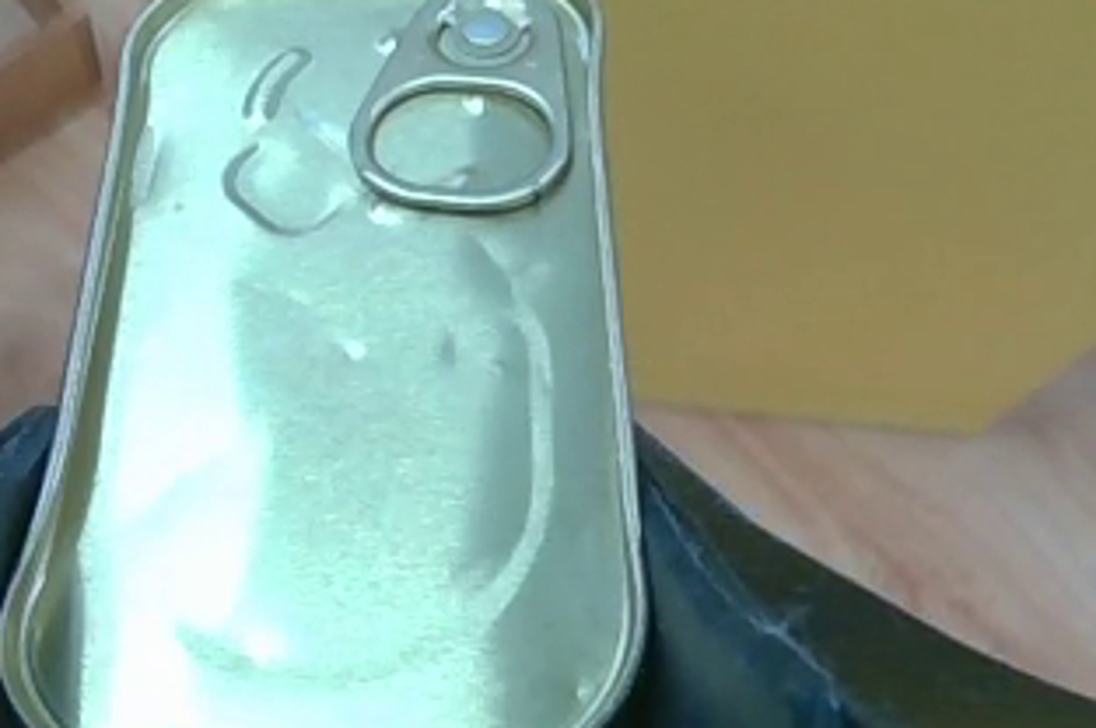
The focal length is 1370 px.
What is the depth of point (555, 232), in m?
0.134
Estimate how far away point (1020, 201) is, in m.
0.367
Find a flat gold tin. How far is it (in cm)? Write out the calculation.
Pixel: (330, 313)
Edge pixels: (57, 428), (628, 428)
Span in pixels = 628 − 57 = 571 px
True span ≈ 5.2 cm
Distance from the camera = focal length × true span ÷ span in pixels = 1370 × 5.2 ÷ 571 = 12.5 cm
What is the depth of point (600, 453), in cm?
12.0
